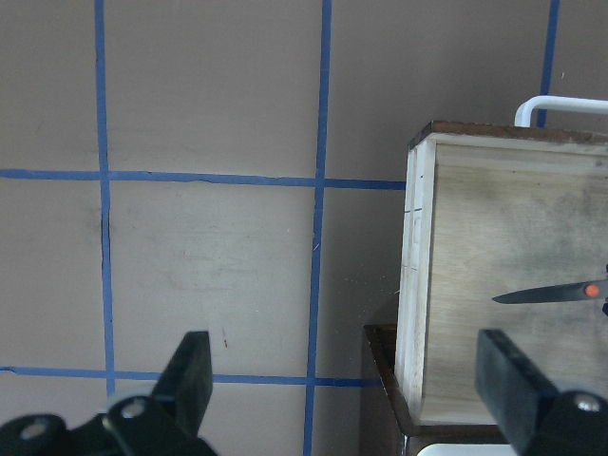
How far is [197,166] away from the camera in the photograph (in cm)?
49.3

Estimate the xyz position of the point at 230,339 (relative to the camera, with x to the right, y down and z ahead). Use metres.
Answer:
(-0.096, 0.133, 0.524)

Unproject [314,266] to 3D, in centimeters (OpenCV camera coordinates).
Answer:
(0.4, 4.6, 51.0)

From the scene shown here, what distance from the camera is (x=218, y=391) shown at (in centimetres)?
53.4

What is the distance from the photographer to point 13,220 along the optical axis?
1.644 feet

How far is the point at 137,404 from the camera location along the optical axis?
10.0 cm

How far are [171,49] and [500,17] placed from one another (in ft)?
1.154

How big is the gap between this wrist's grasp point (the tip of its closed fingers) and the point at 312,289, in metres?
0.357

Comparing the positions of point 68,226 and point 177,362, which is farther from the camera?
point 68,226

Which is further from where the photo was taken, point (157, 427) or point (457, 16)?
point (457, 16)

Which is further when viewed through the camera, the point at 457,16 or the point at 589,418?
the point at 457,16

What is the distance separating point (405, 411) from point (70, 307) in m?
0.397

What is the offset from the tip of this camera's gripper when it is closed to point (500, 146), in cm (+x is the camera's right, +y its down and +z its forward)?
(13.6, -10.1, 18.8)

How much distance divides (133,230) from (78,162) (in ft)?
0.310

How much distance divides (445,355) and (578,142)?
20.6 centimetres

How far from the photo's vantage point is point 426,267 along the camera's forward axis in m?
0.353

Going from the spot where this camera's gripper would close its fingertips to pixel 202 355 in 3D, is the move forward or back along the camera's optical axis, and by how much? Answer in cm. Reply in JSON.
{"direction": "back", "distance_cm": 2.4}

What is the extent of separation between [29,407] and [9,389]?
0.033m

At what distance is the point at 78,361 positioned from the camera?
52.7cm

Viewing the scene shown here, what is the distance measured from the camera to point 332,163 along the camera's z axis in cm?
49.3

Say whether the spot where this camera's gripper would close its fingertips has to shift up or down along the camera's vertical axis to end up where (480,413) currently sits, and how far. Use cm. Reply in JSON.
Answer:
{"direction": "down", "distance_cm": 12.5}

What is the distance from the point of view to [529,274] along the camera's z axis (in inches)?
15.65

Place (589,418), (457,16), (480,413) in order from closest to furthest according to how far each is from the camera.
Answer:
(589,418) < (480,413) < (457,16)

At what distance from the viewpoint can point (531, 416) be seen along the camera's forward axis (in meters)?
0.106

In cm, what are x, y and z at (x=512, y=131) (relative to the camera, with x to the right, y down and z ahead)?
(15.0, -7.1, 33.2)

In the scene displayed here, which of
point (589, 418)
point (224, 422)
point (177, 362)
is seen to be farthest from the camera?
point (224, 422)

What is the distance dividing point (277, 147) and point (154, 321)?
249 millimetres
